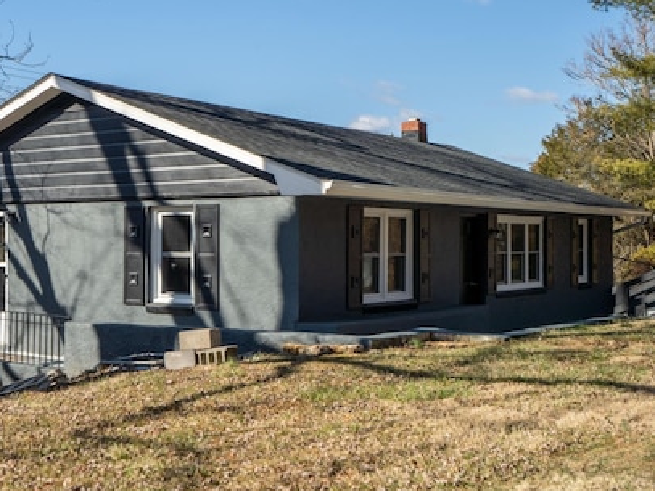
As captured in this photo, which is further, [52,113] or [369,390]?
[52,113]

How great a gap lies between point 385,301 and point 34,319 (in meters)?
6.00

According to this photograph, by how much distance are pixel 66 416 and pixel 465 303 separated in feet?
32.8

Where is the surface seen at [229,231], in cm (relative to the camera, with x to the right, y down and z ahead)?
(-148, -22, 1309)

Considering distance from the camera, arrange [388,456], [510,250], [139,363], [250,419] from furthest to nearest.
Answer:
1. [510,250]
2. [139,363]
3. [250,419]
4. [388,456]

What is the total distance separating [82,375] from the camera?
11.4m

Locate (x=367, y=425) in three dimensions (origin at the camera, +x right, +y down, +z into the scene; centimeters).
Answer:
(35, 159, 776)

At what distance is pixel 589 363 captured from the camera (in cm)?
1103

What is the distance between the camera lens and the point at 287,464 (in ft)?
21.7

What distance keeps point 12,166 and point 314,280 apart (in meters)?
6.18

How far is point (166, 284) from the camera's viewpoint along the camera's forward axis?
13.9 meters

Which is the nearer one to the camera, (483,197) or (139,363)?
(139,363)

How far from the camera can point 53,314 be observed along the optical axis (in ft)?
48.1

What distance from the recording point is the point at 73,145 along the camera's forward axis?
14.5 meters

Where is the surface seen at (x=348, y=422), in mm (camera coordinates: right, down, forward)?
(183, 1587, 7882)

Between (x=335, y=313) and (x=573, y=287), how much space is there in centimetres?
903

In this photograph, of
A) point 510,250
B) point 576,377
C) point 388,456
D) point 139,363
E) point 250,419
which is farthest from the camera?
point 510,250

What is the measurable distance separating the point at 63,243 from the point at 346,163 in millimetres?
5022

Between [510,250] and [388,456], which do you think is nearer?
[388,456]

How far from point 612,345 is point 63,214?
9.00 m

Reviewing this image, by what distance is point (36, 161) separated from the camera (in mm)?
14916

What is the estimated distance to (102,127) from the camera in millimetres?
14185

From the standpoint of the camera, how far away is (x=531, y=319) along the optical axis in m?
18.7
